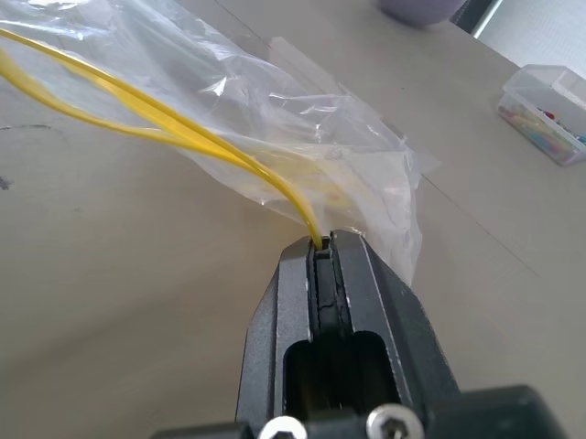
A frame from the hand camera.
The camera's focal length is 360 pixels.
Could you tell me how far apart the point at (341, 35) and the point at (92, 152) really are? -> The direct distance between the point at (341, 35) and the point at (92, 152) works out to 26.8 cm.
Work out whether the point at (325, 391) or the point at (337, 61) is the more distant one. -> Ranking the point at (325, 391) and the point at (337, 61) by depth, the farther comes out as the point at (337, 61).
What is the depth value of the point at (341, 35)? -> The range from the camera to the point at (341, 35) is 33.1 cm.
Figure out whether the point at (310, 318) or the point at (92, 152) is nearer the camera. -> Looking at the point at (92, 152) and the point at (310, 318), the camera sits closer to the point at (310, 318).
Is the point at (297, 294) farther from the camera than the point at (561, 315)? -> No
